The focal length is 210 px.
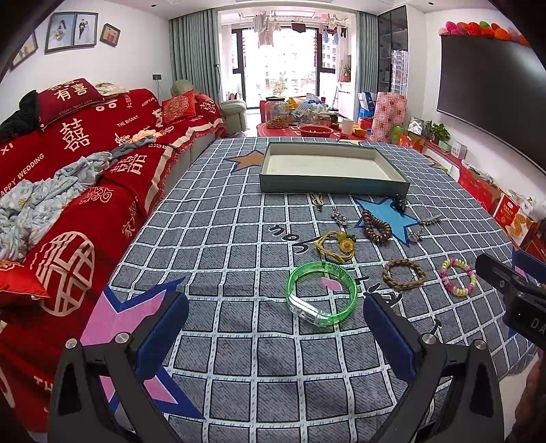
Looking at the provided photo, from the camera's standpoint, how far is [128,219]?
29.48 inches

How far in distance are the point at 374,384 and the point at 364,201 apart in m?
0.295

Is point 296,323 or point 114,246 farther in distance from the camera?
point 114,246

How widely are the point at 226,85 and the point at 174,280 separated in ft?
13.878

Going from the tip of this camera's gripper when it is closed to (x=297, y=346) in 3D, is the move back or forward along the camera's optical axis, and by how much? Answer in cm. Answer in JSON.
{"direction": "forward", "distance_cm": 3.7}

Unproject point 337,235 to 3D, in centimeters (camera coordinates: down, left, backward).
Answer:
(0.3, -8.2, -27.1)

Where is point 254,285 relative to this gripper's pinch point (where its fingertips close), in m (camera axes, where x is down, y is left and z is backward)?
(0.022, 0.023, -0.092)

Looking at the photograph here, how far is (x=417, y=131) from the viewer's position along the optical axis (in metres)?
2.045

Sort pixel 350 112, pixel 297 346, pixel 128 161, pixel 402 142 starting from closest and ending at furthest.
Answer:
pixel 297 346
pixel 128 161
pixel 402 142
pixel 350 112

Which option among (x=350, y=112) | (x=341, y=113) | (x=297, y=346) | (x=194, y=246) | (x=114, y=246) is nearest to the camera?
(x=297, y=346)

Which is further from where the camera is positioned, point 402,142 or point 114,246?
point 402,142

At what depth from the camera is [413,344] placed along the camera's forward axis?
59 millimetres

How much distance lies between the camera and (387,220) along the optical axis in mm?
305

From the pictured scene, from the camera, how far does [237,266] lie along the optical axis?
0.245 meters

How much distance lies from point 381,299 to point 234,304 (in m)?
0.153

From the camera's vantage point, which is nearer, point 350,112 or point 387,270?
point 387,270

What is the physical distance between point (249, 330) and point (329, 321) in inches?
2.94

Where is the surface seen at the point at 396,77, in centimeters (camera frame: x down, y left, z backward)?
(-219.1, -169.2, -198.2)

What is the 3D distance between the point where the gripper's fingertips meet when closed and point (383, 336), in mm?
73

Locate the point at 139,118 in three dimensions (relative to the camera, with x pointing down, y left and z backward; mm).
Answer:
(-1087, 1282, -1458)

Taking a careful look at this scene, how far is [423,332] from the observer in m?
0.161

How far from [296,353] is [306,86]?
202.91 inches

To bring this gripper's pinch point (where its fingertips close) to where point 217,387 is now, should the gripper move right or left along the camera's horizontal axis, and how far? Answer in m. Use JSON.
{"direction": "left", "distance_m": 0.049}

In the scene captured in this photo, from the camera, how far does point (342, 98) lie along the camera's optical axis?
364.6cm

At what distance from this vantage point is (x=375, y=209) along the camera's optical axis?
33.0cm

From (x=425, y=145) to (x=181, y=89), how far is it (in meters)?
3.043

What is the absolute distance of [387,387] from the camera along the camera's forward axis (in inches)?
4.96
